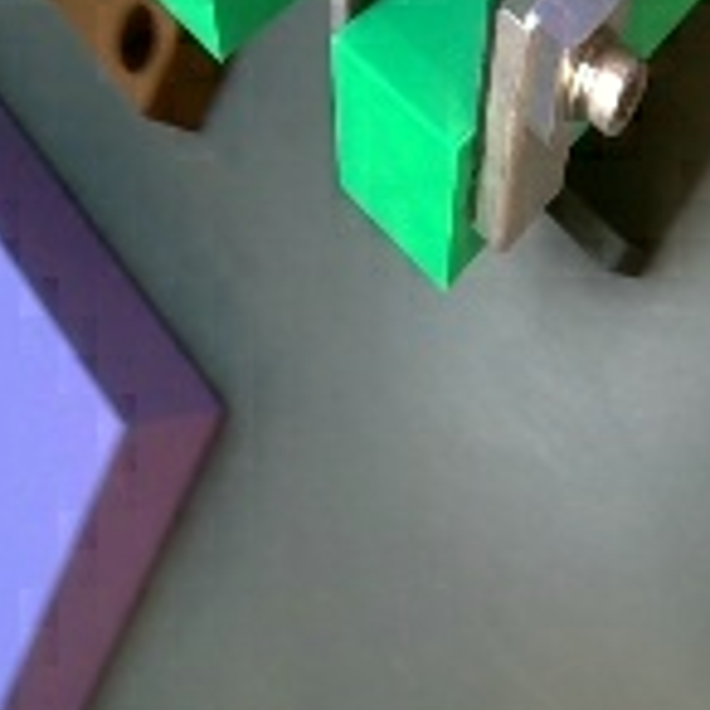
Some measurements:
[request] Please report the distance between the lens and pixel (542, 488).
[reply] approx. 23.2 cm
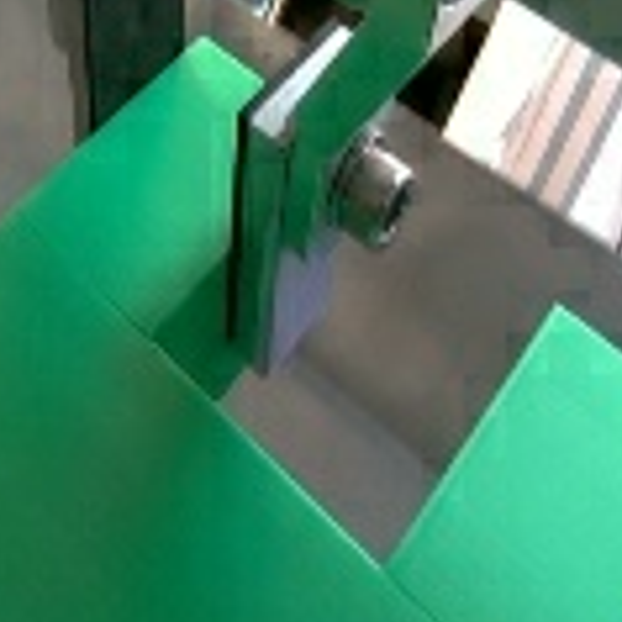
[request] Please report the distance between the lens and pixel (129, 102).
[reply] approx. 14.2 cm
